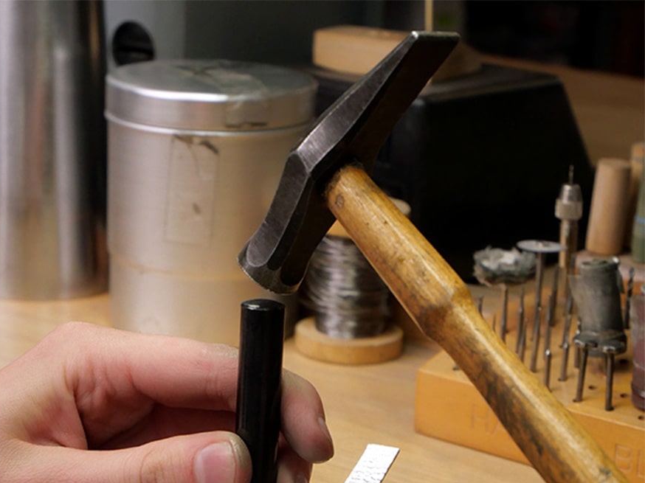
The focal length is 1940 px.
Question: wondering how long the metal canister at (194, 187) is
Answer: 5.8 inches

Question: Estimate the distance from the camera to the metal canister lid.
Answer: 39.3 inches

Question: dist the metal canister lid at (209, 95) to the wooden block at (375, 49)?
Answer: 5.8 inches

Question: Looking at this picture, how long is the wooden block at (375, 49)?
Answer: 3.9 inches

